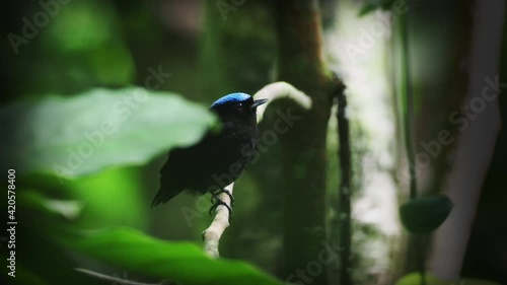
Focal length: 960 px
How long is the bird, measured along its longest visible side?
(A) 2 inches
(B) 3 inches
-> B
